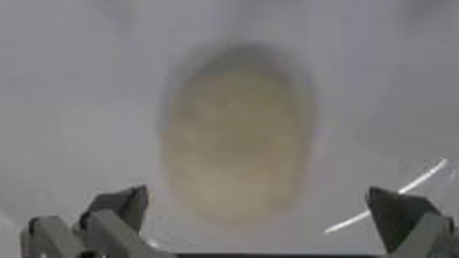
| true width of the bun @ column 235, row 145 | 82 mm |
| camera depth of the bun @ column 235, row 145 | 325 mm |
